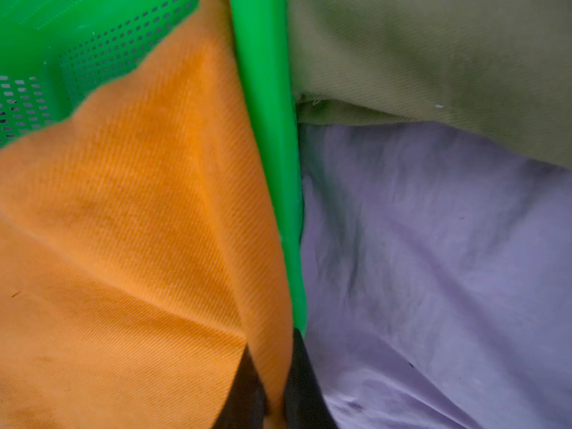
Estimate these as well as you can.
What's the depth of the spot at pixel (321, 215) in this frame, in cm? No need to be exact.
Approximately 18 centimeters.

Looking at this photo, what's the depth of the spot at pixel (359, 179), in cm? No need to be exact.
The spot at pixel (359, 179) sits about 17 centimeters away.

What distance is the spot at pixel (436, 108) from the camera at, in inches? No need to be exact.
Maybe 5 inches.

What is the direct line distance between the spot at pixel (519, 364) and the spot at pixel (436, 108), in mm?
Around 141 millimeters.

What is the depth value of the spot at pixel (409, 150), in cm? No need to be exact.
Close to 15 centimeters.

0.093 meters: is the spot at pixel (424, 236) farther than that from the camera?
Yes

